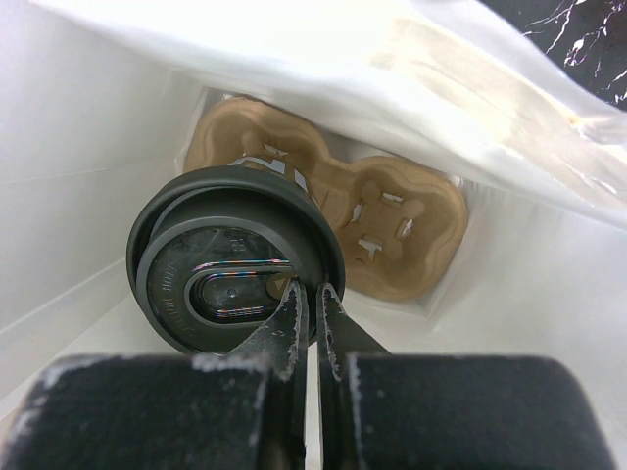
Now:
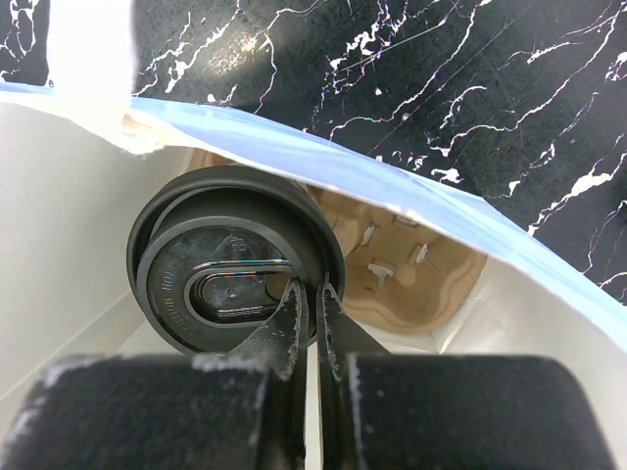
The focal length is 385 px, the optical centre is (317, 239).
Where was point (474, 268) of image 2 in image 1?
[457, 232]
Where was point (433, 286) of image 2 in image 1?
[419, 255]
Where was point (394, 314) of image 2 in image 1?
[383, 282]
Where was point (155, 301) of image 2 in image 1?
moved
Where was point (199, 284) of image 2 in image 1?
moved
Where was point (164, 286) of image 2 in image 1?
moved
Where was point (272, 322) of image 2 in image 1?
on the gripper
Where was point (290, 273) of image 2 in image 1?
moved
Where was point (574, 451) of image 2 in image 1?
on the gripper
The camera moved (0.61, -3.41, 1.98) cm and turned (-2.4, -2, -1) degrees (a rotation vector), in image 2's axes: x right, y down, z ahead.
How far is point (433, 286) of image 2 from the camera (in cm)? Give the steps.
Same point in image 1: (419, 255)
Lens distortion: small
Corrected for the turn = (419, 255) rotated by (2.4, 2, 1) degrees = (433, 241)
Parallax in y = 241 - 286 = -45 px
Pixels from centre = 241 - 239 = 2 px
Depth = (focal length · move down - pixels from centre · move ahead) / parallax = (385 · (-3.41) - 2 · 1.98) / (-45) = (-1312.85 - 3.96) / (-45) = -1316.81 / (-45) = 29.3 cm
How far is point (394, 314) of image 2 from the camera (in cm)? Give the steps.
Same point in image 1: (383, 282)
Lens distortion: small
Corrected for the turn = (383, 282) rotated by (2.4, 2, 1) degrees = (396, 267)
Parallax in y = 267 - 314 = -47 px
Pixels from centre = 267 - 239 = 28 px
Depth = (focal length · move down - pixels from centre · move ahead) / parallax = (385 · (-3.41) - 28 · 1.98) / (-47) = (-1312.85 - 55.44) / (-47) = -1368.29 / (-47) = 29.1 cm
